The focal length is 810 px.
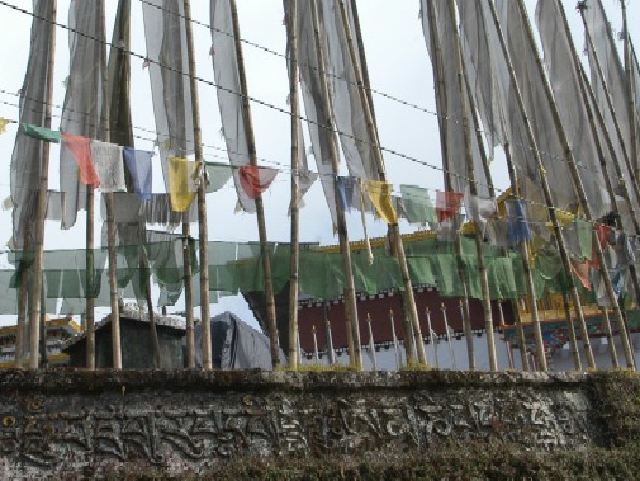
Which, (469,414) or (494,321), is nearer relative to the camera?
(469,414)

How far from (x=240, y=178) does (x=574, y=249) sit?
214 inches

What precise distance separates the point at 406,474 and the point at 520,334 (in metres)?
5.67

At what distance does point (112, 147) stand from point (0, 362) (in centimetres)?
1275

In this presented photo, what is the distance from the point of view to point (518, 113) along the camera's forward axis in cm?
1229

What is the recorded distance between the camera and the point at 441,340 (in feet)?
68.7

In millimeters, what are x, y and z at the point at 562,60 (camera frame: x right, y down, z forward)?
(4025, -3002, 13582)

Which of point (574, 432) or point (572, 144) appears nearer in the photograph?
point (574, 432)

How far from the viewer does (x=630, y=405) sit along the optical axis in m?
8.83

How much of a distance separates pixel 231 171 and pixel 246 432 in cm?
358

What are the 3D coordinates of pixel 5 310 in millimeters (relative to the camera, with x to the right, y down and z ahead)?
(-4032, 894, 10192)

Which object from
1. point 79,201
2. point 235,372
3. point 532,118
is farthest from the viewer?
point 532,118

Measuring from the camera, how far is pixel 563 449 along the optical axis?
26.4 feet

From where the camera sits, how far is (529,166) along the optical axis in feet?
40.0

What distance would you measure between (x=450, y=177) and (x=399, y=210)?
1667 mm

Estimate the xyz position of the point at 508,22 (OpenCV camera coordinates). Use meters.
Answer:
(3.01, -3.48, 12.97)

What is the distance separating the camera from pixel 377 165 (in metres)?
10.8

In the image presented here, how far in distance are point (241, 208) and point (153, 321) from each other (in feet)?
7.50

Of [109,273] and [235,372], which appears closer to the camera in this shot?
[235,372]

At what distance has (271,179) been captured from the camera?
367 inches

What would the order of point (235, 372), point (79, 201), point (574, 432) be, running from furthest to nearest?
point (79, 201), point (574, 432), point (235, 372)

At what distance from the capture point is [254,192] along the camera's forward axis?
9436mm

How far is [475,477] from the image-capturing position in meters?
6.98
